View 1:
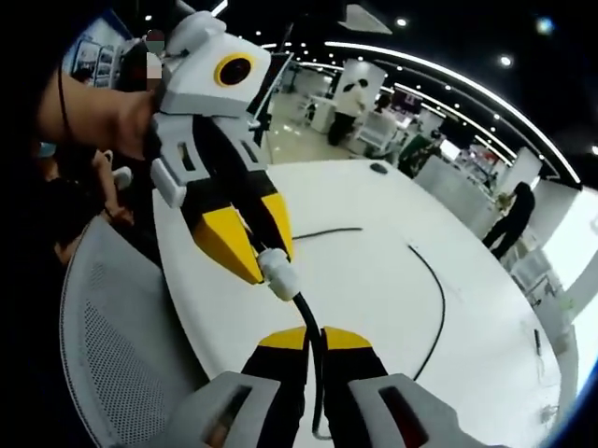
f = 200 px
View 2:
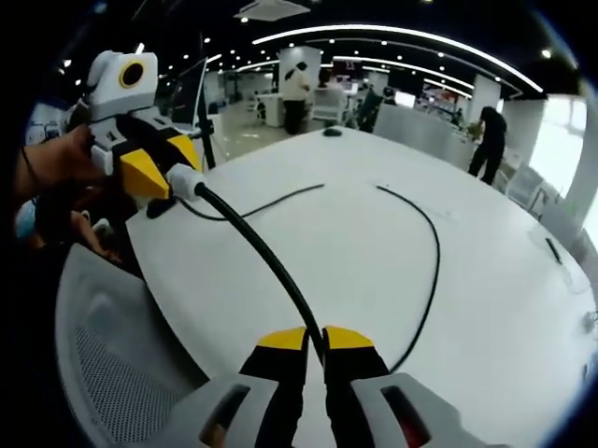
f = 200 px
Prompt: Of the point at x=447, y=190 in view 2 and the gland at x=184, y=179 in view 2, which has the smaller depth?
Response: the gland at x=184, y=179 in view 2

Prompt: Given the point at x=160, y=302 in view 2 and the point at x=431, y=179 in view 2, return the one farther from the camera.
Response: the point at x=431, y=179 in view 2

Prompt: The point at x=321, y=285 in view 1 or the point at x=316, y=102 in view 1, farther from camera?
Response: the point at x=316, y=102 in view 1

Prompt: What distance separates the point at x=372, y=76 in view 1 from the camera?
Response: 4.03 m

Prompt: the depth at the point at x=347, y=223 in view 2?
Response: 0.41 m

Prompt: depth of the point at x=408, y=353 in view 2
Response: 0.21 m

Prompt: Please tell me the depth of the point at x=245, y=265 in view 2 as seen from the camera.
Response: 0.32 m

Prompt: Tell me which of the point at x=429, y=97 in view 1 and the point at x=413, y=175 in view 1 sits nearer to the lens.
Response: the point at x=413, y=175 in view 1

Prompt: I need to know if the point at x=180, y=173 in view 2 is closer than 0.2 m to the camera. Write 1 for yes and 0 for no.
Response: 1

